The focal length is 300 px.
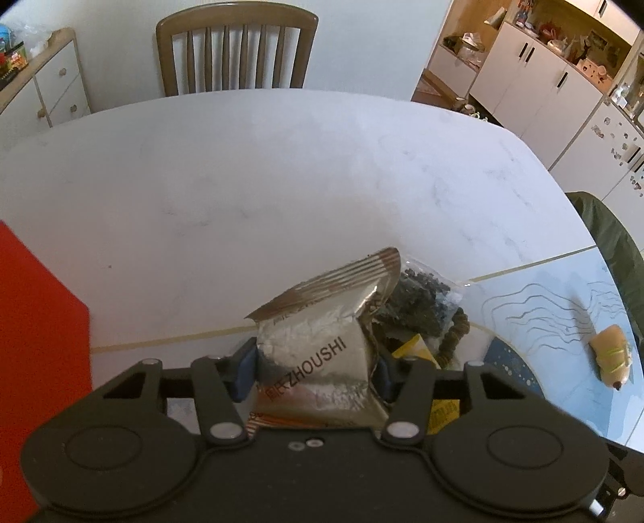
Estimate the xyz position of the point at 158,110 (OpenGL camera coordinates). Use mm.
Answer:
(-186, 194, -281)

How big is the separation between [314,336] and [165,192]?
189mm

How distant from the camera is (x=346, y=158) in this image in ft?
0.932

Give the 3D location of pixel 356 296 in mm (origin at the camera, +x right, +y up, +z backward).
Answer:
(18, -10, -135)

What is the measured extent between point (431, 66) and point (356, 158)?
289.0 centimetres

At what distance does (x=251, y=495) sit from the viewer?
0.139ft

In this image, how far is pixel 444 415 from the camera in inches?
4.98

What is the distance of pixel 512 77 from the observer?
1.475 m

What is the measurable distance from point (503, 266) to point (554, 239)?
0.143 m

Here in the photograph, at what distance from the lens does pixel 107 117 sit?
26.7 centimetres

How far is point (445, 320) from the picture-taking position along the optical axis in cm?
18.6

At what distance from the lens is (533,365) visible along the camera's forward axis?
0.210 metres

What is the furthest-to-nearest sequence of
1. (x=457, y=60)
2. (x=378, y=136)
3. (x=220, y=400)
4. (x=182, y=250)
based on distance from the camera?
(x=457, y=60), (x=378, y=136), (x=182, y=250), (x=220, y=400)

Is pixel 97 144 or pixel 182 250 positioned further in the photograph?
pixel 97 144

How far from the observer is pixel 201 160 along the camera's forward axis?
0.823 feet

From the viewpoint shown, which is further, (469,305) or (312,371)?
(469,305)

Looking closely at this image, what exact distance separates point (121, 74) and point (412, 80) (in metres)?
1.102

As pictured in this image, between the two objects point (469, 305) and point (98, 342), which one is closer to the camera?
point (98, 342)

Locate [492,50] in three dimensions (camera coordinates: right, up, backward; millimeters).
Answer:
(1358, 1727, -1511)

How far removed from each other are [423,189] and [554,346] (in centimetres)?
21.3

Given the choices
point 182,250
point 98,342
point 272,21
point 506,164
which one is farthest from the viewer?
point 272,21

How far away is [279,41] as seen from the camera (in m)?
0.675

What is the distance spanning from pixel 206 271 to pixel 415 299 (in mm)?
142
